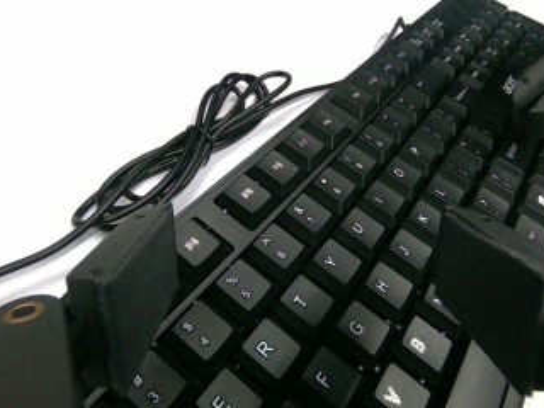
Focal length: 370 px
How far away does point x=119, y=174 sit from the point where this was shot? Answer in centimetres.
around 15.9 centimetres

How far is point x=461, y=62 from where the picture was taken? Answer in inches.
around 8.9 inches

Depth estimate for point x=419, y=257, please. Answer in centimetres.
around 13.7 centimetres

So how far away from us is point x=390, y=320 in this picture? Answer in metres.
around 0.124 metres

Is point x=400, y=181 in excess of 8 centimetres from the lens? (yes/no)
yes

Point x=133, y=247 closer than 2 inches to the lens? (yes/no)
no

